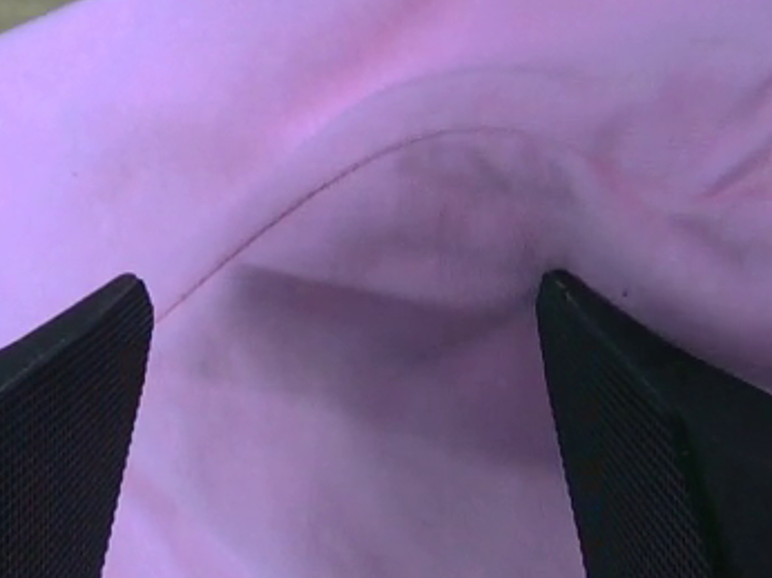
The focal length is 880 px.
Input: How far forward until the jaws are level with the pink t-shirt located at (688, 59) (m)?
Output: Something like 0.021 m.
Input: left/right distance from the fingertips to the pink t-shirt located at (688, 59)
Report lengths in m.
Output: 0.056 m to the right, approximately.
